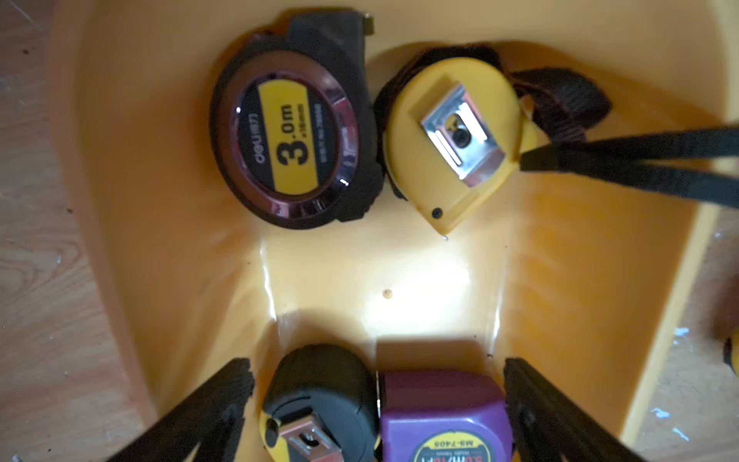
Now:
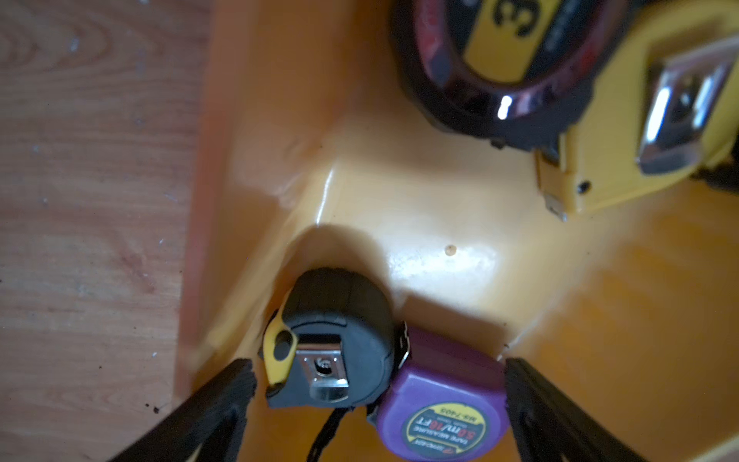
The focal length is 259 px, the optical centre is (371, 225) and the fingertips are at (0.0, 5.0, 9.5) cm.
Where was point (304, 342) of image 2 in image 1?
[285, 423]
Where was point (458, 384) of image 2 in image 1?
[439, 413]
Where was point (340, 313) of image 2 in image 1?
[300, 387]
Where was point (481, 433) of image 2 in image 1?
[487, 455]
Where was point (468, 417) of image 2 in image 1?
[464, 442]
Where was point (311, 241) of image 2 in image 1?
[278, 331]
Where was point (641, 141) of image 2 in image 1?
[452, 167]
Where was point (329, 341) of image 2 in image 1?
[303, 415]
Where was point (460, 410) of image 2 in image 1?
[453, 438]
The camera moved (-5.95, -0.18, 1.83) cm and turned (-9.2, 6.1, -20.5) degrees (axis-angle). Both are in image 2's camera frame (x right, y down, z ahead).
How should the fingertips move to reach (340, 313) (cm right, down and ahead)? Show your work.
Match in image 1: (300, 387)
Lens distortion: small
Corrected for the turn = (300, 387) rotated by (9.2, -6.1, 20.5) degrees = (232, 303)
Shift in x = 232 − 340 = -108 px
Pixels from centre = 232 − 371 = -139 px
Depth = (focal length × move right − pixels from centre × move ahead) / shift = (259 × (-5.95) − (-139) × 1.83) / (-108) = (-1541.05 − (-254.37)) / (-108) = -1286.68 / (-108) = 11.9 cm
Right of the camera ≈ -1.4 cm
Down from the camera ≈ 3.8 cm
From the fingertips = (right, down, depth) − fingertips = (-1.4, 3.8, 11.9) − (0.0, 5.0, 9.5) = (-1.4, -1.2, 2.4) cm
Between the fingers? no
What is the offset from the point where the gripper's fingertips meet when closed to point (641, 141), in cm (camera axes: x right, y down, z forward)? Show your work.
Match in image 1: (452, 167)
Lens distortion: small
Corrected for the turn = (452, 167) rotated by (9.2, -6.1, 20.5) degrees = (448, 153)
Shift in x = 448 − 641 = -193 px
Pixels from centre = 448 − 371 = 77 px
Depth = (focal length × move right − pixels from centre × move ahead) / shift = (259 × (-5.95) − 77 × 1.83) / (-193) = (-1541.05 − 140.91) / (-193) = -1681.96 / (-193) = 8.7 cm
Right of the camera = (x − centre x) × depth / focal length = (641 − 371) × 8.7 / 259 = 9.1 cm
Down from the camera = (y − centre y) × depth / focal length = (141 − 225) × 8.7 / 259 = -2.8 cm
From the fingertips = (right, down, depth) − fingertips = (9.1, -2.8, 8.7) − (0.0, 5.0, 9.5) = (9.1, -7.8, -0.8) cm
Between the fingers? no
